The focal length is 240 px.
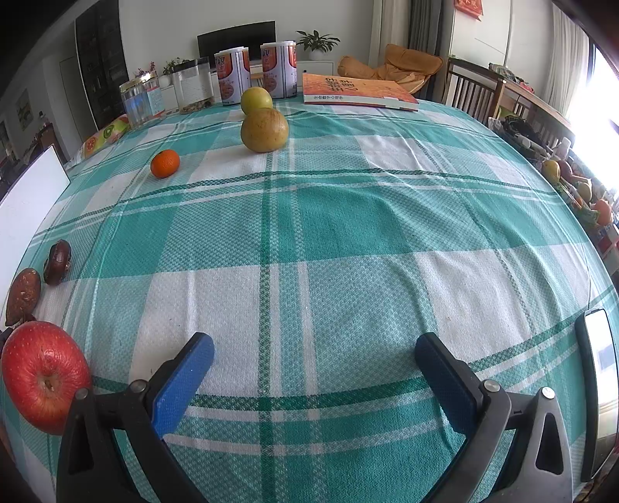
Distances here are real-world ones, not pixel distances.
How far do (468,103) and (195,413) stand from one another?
7.527ft

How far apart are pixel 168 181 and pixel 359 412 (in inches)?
10.05

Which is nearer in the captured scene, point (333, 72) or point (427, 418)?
point (427, 418)

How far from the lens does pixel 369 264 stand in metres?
0.141

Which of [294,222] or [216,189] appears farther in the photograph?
[216,189]

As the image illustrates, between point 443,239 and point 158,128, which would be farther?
point 158,128

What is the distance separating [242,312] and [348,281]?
2.41 inches

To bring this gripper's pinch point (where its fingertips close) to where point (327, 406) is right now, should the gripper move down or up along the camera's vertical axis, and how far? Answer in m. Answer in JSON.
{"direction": "down", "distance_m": 0.027}

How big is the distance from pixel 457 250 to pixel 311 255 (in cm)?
10.4

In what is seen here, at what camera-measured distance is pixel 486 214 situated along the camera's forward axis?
0.567ft

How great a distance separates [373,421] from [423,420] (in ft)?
0.082

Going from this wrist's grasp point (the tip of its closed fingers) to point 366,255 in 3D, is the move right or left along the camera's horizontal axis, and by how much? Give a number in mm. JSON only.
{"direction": "right", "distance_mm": 32}

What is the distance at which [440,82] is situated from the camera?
1481 millimetres

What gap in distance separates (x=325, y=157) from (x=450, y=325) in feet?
0.601

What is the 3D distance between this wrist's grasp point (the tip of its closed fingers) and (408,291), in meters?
0.058

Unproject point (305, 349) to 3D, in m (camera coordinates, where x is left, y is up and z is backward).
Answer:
(0.004, -0.040, -0.111)

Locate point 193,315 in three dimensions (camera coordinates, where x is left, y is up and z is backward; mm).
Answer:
(67, -28, -120)

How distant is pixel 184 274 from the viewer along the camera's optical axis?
0.448ft

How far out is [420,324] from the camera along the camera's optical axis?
117 millimetres

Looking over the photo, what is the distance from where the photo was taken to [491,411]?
0.152ft

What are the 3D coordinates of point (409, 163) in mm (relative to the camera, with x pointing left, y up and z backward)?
(-98, 105, -213)

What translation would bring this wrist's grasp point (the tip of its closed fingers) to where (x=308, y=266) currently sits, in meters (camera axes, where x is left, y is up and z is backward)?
(0.004, 0.036, -0.011)

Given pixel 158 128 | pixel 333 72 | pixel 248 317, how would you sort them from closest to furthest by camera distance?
1. pixel 248 317
2. pixel 158 128
3. pixel 333 72

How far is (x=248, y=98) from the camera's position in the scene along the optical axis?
27.8 centimetres

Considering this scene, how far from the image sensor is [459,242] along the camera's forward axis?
0.152 m

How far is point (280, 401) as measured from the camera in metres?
0.096

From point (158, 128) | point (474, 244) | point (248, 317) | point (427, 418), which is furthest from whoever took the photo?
point (158, 128)
